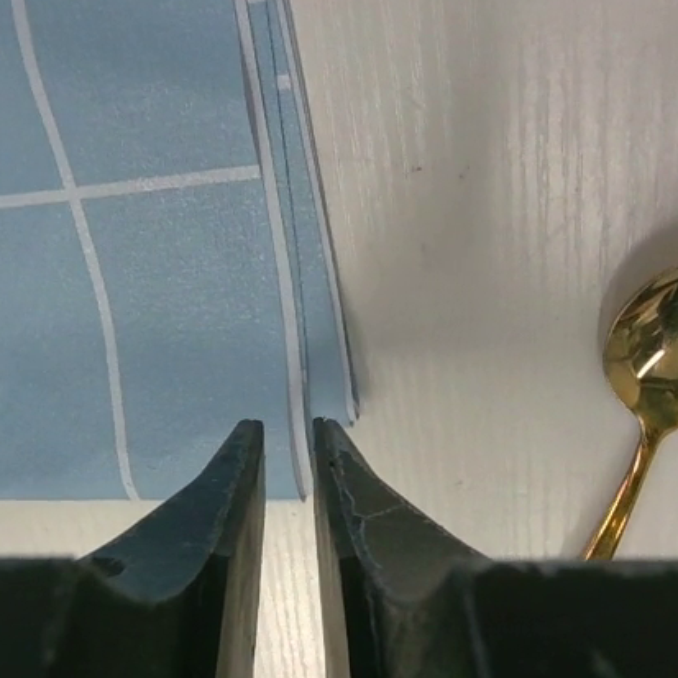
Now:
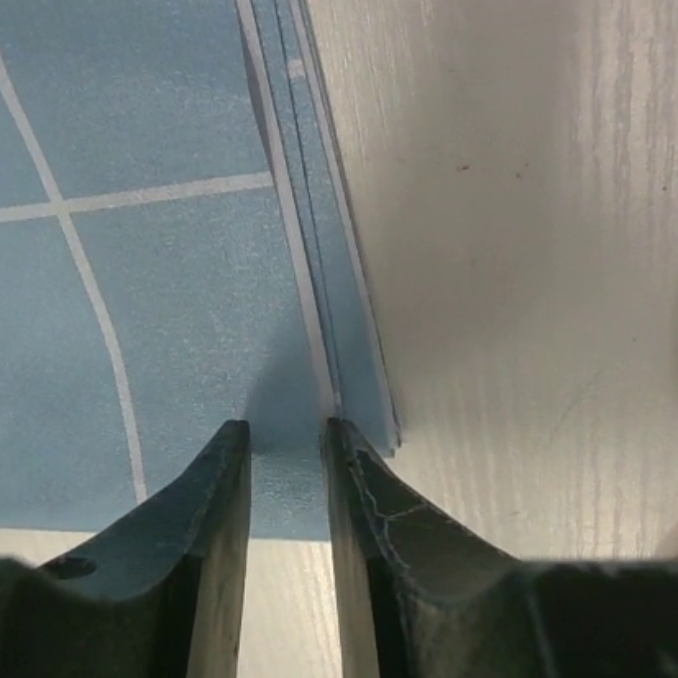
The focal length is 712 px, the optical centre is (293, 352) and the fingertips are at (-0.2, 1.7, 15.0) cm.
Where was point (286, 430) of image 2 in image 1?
[258, 403]
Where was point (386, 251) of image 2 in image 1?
[352, 242]
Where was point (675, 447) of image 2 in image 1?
[592, 416]
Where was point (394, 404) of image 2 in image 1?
[355, 379]
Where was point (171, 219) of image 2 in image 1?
[170, 205]
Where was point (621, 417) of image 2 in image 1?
[547, 389]
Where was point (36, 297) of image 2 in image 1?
[42, 276]
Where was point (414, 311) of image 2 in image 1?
[374, 293]
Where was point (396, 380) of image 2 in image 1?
[357, 356]
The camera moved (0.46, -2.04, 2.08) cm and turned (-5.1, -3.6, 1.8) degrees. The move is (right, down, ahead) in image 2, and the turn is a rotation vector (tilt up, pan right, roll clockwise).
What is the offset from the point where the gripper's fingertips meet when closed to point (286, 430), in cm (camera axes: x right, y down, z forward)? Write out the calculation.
Match in image 1: (258, 403)
Lens distortion: small
With the camera's turn undone = (258, 403) rotated by (5.1, 3.6, -1.8) degrees = (303, 340)
Parallax in y = 340 - 430 = -90 px
Pixels from centre = 340 - 352 = -12 px
Depth = (focal length * move down - pixels from centre * move ahead) / parallax = (712 * (-2.04) - (-12) * 2.08) / (-90) = (-1452.48 - (-24.96)) / (-90) = -1427.52 / (-90) = 15.9 cm
Right of the camera = (x - centre x) * depth / focal length = (286 - 293) * 15.9 / 712 = -0.2 cm
Down from the camera = (y - centre y) * depth / focal length = (430 - 352) * 15.9 / 712 = 1.7 cm
From the fingertips = (right, down, depth) - fingertips = (-0.2, 1.7, 15.9) - (-0.2, 1.7, 15.0) = (0.0, 0.0, 0.9) cm
Between the fingers? yes
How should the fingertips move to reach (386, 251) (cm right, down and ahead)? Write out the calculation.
Match in image 1: (352, 242)
Lens distortion: small
With the camera's turn undone = (352, 242) rotated by (5.1, 3.6, -1.8) degrees = (394, 172)
Parallax in y = 172 - 251 = -79 px
Pixels from centre = 172 - 352 = -180 px
Depth = (focal length * move down - pixels from centre * move ahead) / parallax = (712 * (-2.04) - (-180) * 2.08) / (-79) = (-1452.48 - (-374.4)) / (-79) = -1078.08 / (-79) = 13.6 cm
Right of the camera = (x - centre x) * depth / focal length = (386 - 293) * 13.6 / 712 = 1.8 cm
Down from the camera = (y - centre y) * depth / focal length = (251 - 352) * 13.6 / 712 = -1.9 cm
From the fingertips = (right, down, depth) - fingertips = (1.8, -1.9, 13.6) - (-0.2, 1.7, 15.0) = (2.0, -3.6, -1.4) cm
Between the fingers? no
